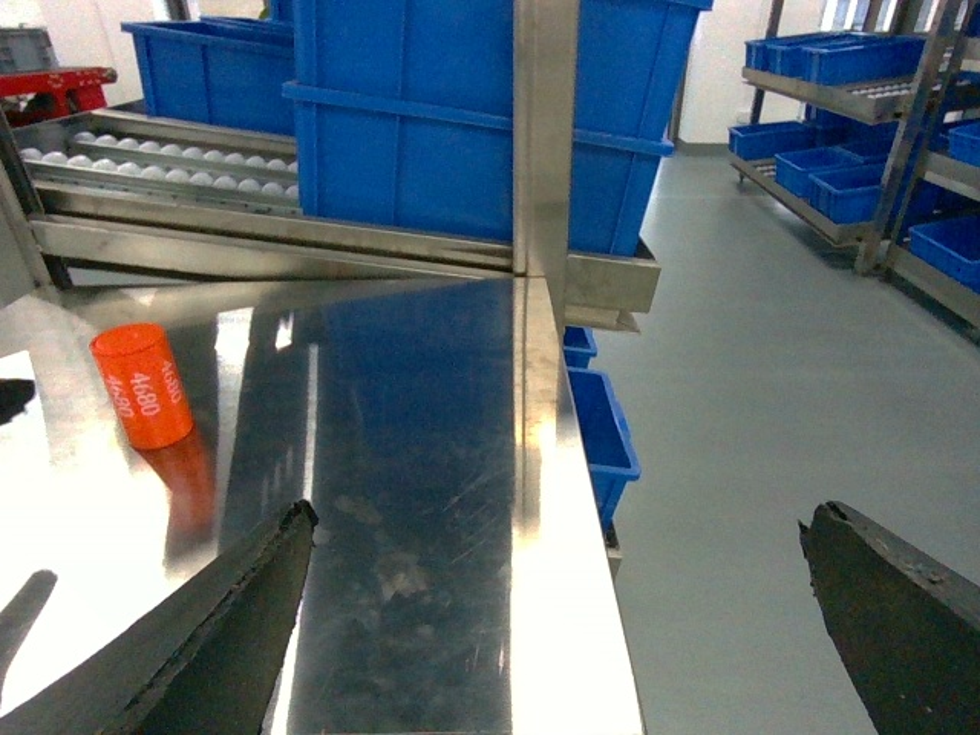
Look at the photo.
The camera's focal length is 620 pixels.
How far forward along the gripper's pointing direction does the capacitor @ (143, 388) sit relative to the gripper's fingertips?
11.5 in
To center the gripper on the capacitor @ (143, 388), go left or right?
left
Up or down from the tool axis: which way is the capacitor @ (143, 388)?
down
